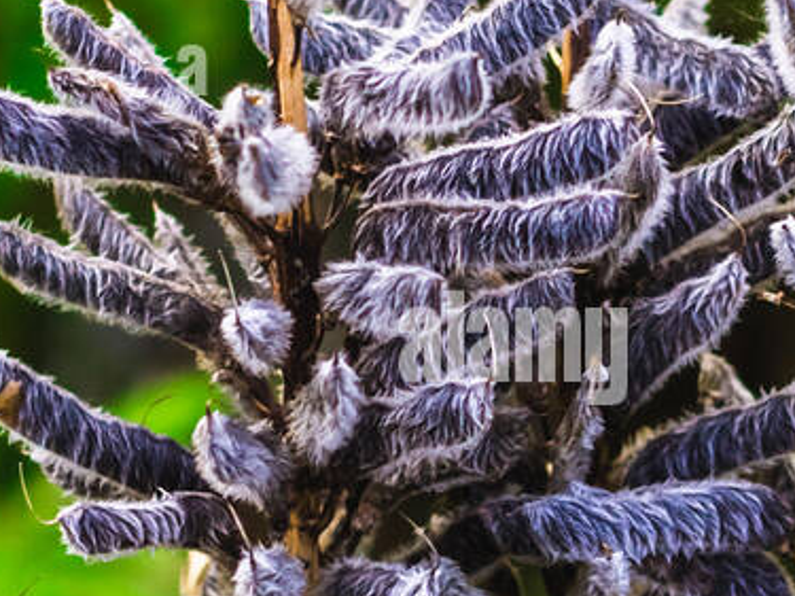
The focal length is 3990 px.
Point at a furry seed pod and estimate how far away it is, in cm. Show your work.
Location: (637, 522)
Edge pixels: (484, 529), (789, 516)
Size in pixels = √((789 - 484)² + (529 - 516)²) = 305 px
Physical size ≈ 3.9 cm
Depth = focal length × physical size / size in pixels = 3990 × 3.9 / 305 = 51.0 cm
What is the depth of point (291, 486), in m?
0.510
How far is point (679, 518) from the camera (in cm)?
50.9
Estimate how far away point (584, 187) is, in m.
0.500
